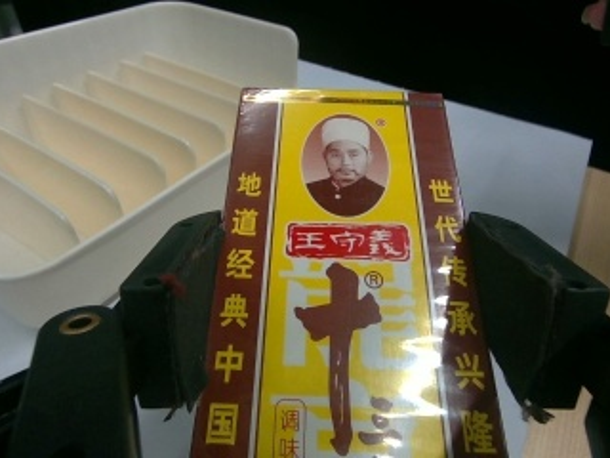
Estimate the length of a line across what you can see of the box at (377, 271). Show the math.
Actual size ≈ 5.1 cm
Endpoints: (218, 273), (472, 271)
Apparent size = sqrt((472 - 218)^2 + (273 - 271)^2) = 254 px
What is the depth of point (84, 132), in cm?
23.7
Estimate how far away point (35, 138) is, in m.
0.266
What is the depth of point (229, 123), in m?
0.267
